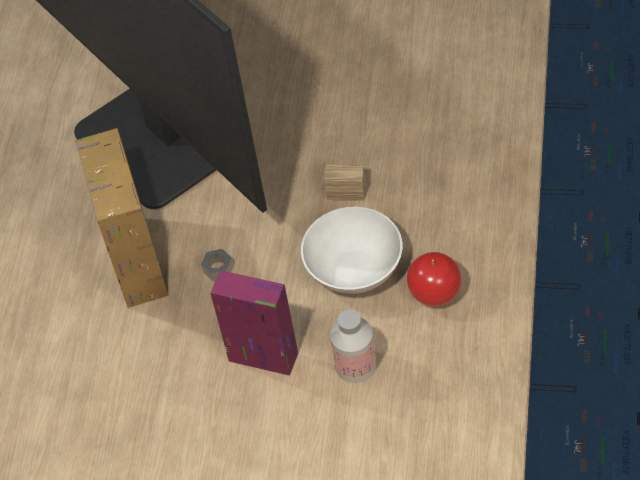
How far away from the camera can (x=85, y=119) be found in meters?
2.426

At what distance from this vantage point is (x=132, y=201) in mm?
2071

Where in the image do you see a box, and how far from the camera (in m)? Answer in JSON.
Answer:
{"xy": [255, 322], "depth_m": 2.045}

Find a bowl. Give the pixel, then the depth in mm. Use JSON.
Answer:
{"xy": [351, 249], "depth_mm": 2240}

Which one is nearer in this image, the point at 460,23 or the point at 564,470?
the point at 460,23

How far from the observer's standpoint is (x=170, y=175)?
2344mm

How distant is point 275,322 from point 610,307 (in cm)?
125.7

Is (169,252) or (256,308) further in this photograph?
(169,252)

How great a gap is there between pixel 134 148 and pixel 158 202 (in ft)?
0.373

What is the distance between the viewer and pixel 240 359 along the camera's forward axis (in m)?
2.139

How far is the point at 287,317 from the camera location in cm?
206.3

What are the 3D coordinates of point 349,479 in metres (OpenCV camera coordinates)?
(0.038, 0.307, 2.033)

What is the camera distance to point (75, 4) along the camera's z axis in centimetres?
229.6

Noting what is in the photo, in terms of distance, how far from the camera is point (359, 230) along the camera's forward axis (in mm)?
2240

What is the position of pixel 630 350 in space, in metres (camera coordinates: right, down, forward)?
(0.598, 0.213, 3.056)

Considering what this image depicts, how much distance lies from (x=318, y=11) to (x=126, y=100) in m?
0.342

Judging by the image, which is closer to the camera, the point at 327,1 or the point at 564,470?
the point at 327,1

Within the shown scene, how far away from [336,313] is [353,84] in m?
0.419

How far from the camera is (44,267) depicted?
7.478 feet
